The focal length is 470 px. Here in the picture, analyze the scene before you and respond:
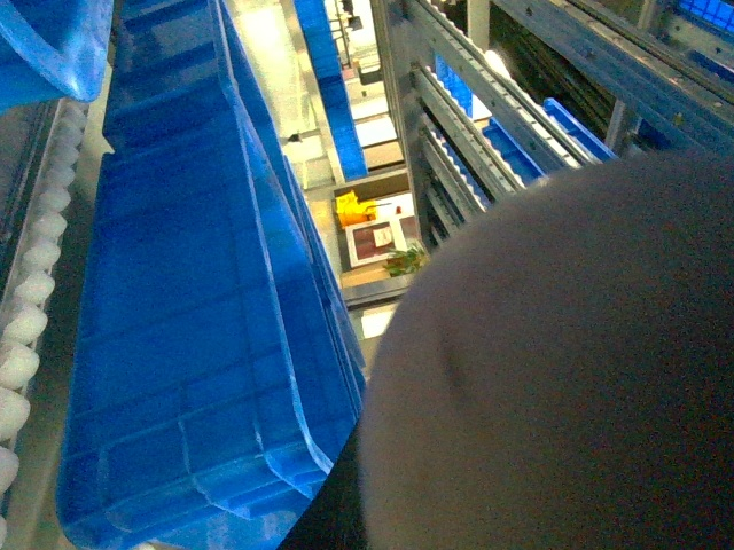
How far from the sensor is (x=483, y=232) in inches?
3.31

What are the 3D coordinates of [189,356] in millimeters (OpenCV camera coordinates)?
(-139, 53, 343)

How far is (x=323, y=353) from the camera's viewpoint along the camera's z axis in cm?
72.6

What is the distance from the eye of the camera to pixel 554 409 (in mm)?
63

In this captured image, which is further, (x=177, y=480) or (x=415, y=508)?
(x=177, y=480)

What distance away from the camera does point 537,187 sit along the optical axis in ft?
0.277

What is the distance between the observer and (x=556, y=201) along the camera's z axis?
78mm

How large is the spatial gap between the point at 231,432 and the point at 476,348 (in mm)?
270

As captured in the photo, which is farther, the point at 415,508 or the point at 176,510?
the point at 176,510

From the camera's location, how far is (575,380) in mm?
63

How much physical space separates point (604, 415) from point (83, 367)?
0.377m

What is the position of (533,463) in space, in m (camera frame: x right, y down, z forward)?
(0.021, 0.024, 0.062)

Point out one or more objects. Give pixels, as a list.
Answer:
- tray [189, 275]

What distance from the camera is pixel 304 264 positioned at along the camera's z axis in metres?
0.796

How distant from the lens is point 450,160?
1.005m

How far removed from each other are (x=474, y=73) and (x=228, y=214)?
16.66 inches

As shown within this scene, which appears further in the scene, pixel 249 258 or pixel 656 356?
pixel 249 258

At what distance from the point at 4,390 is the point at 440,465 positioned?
0.394 m
